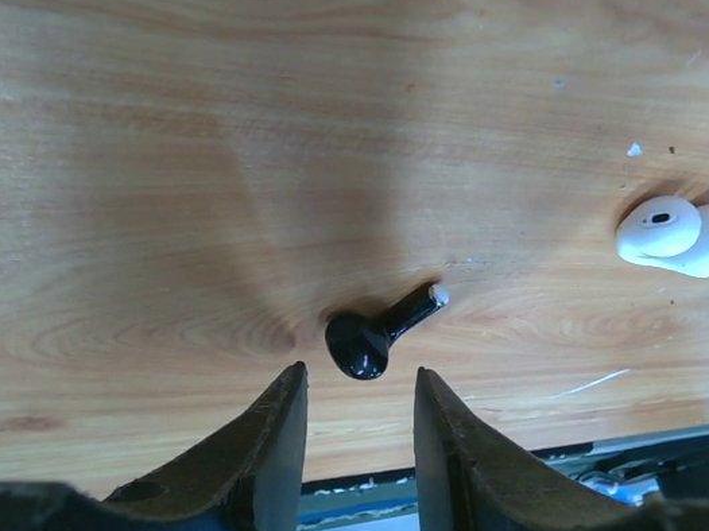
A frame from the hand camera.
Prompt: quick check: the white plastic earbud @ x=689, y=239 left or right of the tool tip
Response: Hmm, right.

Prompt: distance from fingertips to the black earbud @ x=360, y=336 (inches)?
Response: approx 0.6 inches

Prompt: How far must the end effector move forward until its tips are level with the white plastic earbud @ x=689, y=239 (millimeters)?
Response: Looks like 7 millimeters.

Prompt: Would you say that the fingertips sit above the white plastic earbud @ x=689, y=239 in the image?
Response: No.

